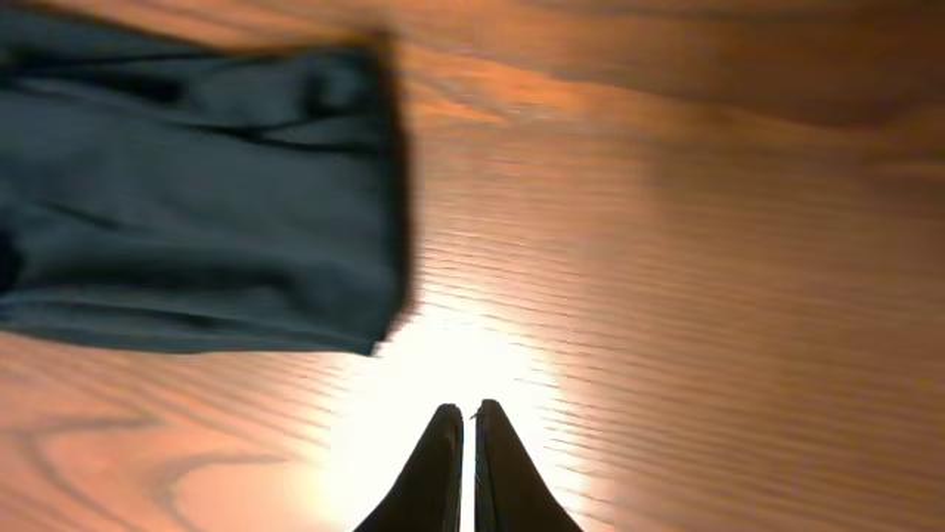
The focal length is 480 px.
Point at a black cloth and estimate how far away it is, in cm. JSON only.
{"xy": [201, 169], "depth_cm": 23.6}
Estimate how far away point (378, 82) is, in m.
0.21
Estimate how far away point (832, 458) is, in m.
0.19
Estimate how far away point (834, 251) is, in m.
0.18
